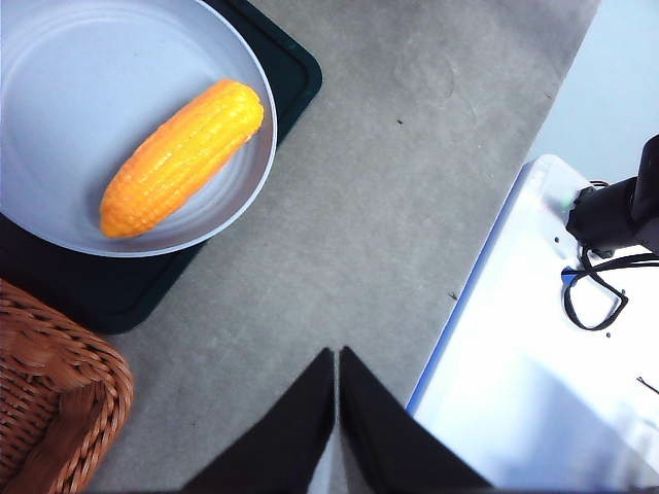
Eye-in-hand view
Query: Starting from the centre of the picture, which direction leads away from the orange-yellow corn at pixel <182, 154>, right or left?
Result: right
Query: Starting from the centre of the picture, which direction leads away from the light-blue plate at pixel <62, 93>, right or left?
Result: right
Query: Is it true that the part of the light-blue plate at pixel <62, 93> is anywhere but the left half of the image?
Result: no
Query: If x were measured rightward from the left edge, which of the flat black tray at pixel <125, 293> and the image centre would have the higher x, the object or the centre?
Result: the centre
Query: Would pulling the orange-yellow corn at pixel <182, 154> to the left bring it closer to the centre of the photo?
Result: no
